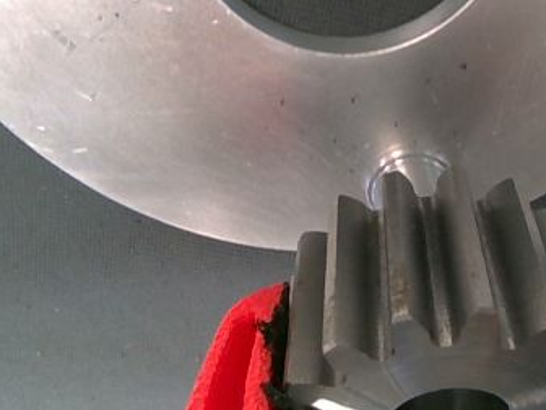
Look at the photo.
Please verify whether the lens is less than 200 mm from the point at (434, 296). yep
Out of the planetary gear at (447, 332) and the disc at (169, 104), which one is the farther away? The disc is deeper.
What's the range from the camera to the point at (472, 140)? Roughly 11.3 cm.
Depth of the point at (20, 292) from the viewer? The depth is 14.4 cm.
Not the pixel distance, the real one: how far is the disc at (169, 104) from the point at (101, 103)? Around 1.1 cm, point to point.
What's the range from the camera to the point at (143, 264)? The camera is 13.9 cm from the point at (143, 264).
